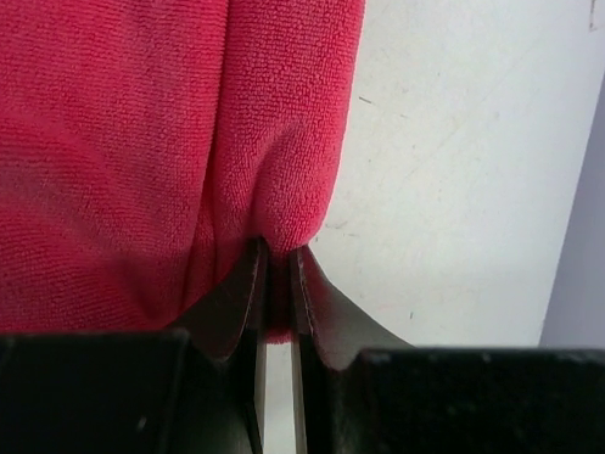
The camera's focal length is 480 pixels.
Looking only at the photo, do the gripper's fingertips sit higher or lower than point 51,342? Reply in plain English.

In the photo, the gripper's fingertips appear higher than point 51,342.

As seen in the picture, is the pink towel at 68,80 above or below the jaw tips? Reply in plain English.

The pink towel at 68,80 appears above the jaw tips in the picture.

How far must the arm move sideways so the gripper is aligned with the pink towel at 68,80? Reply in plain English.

The left-right offset of the pink towel at 68,80 with respect to the end effector is 4.7 cm to the left.

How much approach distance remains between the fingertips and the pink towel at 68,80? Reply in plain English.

Along the gripper's pointing direction, the pink towel at 68,80 lies ahead of the fingertips by 0.7 cm.

